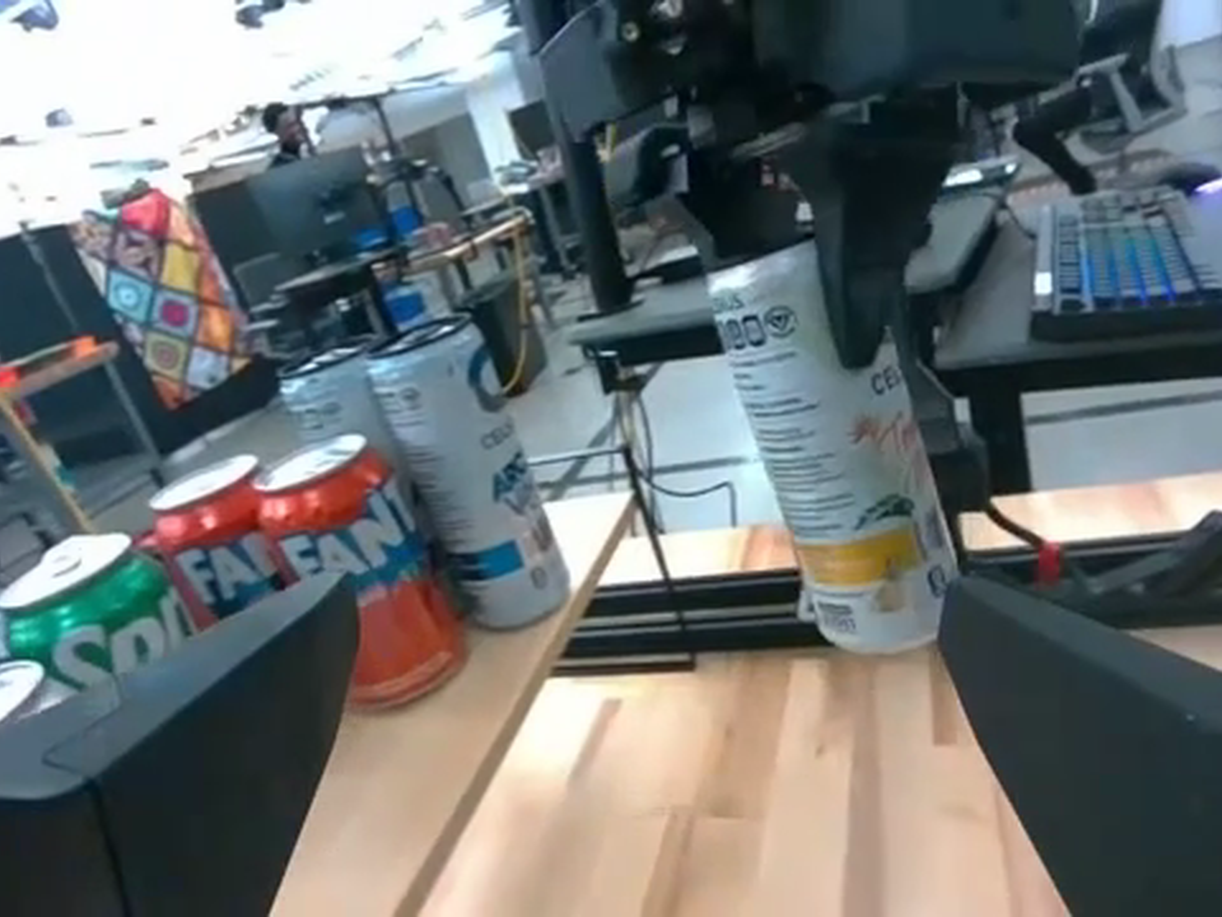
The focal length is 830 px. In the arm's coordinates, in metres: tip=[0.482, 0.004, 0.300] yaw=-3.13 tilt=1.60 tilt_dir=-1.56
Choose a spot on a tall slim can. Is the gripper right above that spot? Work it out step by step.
Tall slim can: pixel (838, 436)
Spot straight below the gripper: below the picture
Offset right in the picture: about 0.069 m
Offset up in the picture: about 0.176 m
Picture right, in the arm's axes = (cos(yaw), sin(yaw)) = (cos(-3.13), sin(-3.13)) = (-1.000, -0.012)
Picture up, in the arm's axes = (-sin(yaw), cos(yaw)) = (0.012, -1.000)
Move = offset right * picture right + offset up * picture up = 0.069 * (-1.000, -0.012) + 0.176 * (0.012, -1.000) = (-0.067, -0.177) m
Target = tip + move = (0.482, 0.004) + (-0.067, -0.177) = (0.415, -0.173) m
Length of the move = sqrt((-0.067)^2 + (-0.177)^2) = 0.189 m
Lined up (within 0.02 m)? 0.189 >= 0.02, so no
